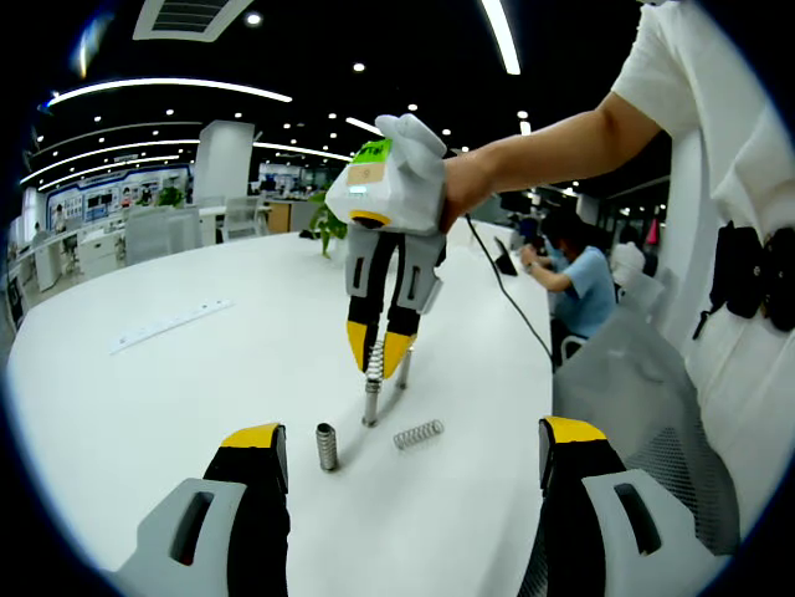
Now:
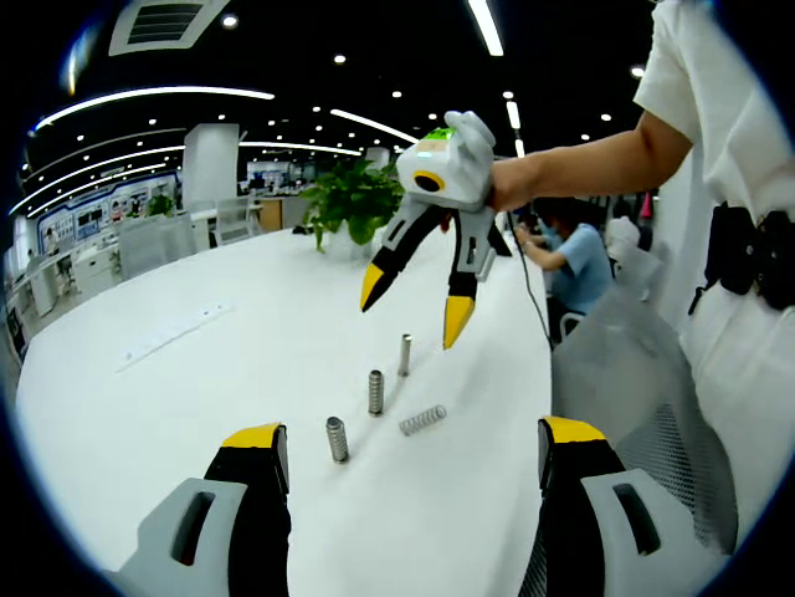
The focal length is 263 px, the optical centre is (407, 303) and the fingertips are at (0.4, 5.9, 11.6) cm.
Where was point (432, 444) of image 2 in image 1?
[427, 459]
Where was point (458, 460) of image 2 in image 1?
[453, 477]
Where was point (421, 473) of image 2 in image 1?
[414, 488]
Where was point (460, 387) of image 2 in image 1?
[458, 401]
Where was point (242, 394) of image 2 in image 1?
[237, 391]
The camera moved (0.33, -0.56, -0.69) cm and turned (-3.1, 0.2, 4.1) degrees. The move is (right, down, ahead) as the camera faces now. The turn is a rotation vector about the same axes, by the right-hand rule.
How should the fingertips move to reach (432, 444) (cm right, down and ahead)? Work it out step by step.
Same point in image 1: (427, 459)
Lens distortion: too large to triangulate
Depth ≈ 24.0 cm
Right of the camera ≈ 2.5 cm
Down from the camera ≈ 14.3 cm
Offset = (right, down, depth) − fingertips = (2.5, 14.3, 24.0) − (0.4, 5.9, 11.6) = (2.1, 8.4, 12.4) cm
Between the fingers? no
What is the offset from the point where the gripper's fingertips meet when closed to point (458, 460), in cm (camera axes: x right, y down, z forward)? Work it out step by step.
Same point in image 1: (453, 477)
Lens distortion: too large to triangulate
Depth ≈ 22.2 cm
Right of the camera ≈ 5.1 cm
Down from the camera ≈ 15.4 cm
Offset = (right, down, depth) − fingertips = (5.1, 15.4, 22.2) − (0.4, 5.9, 11.6) = (4.7, 9.5, 10.6) cm
Between the fingers? no
